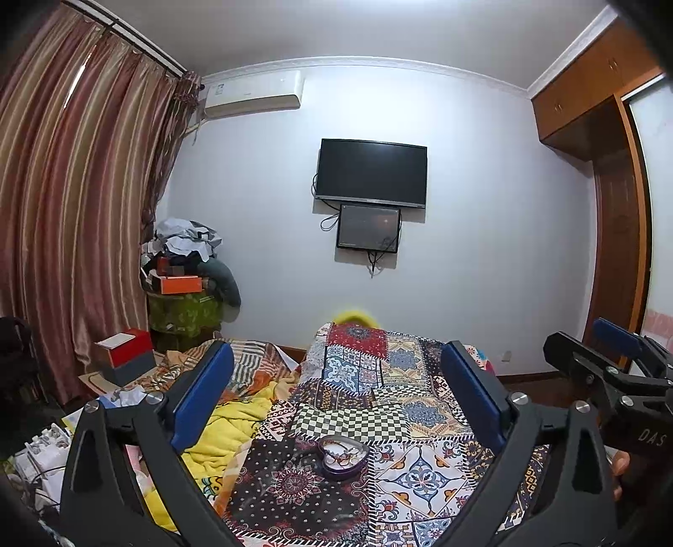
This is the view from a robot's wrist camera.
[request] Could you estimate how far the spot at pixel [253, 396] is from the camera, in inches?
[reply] 33.5
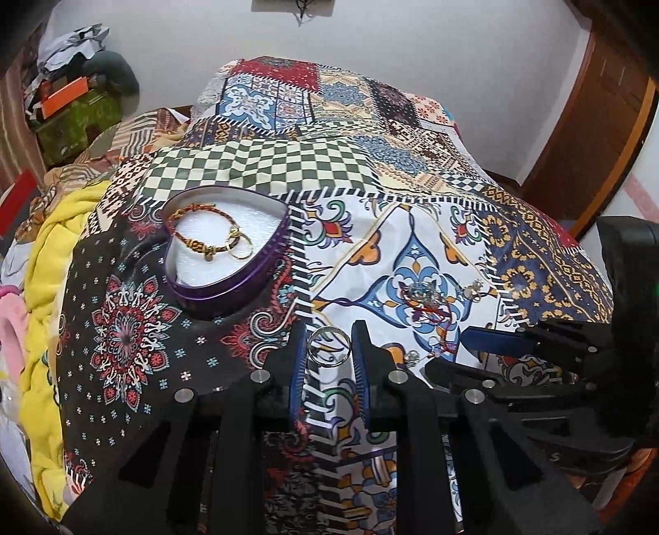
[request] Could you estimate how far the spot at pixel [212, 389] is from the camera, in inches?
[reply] 4.6
